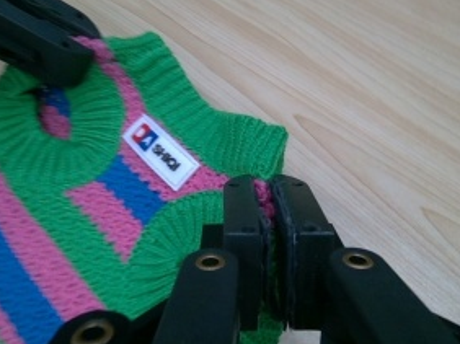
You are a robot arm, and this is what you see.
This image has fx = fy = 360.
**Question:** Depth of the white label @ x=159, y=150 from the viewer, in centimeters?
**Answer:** Roughly 13.9 centimeters.

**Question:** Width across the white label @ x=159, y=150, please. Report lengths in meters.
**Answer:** My estimate is 0.014 meters.

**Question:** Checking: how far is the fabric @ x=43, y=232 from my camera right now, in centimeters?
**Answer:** Depth: 13.3 centimeters.

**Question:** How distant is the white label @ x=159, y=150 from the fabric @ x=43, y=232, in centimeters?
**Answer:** About 5.3 centimeters apart.

